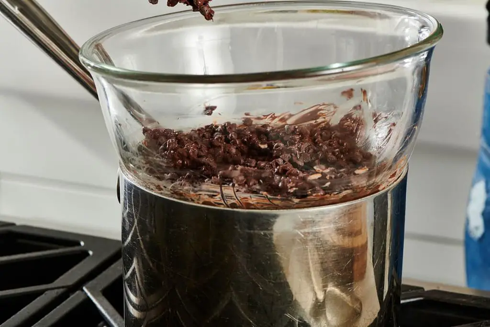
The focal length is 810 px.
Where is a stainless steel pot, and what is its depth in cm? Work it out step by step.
Position in the image: (261, 262)
Opposite edges: (124, 263), (400, 262)
Size in pixels = √((400 - 124)² + (263 - 262)²) = 276 px
Actual size ≈ 17.0 cm
Distance from the camera = focal length × actual size / size in pixels = 810 × 17.0 / 276 = 49.9 cm
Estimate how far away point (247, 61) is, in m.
0.66
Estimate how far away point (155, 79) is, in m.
0.46
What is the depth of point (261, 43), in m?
0.66
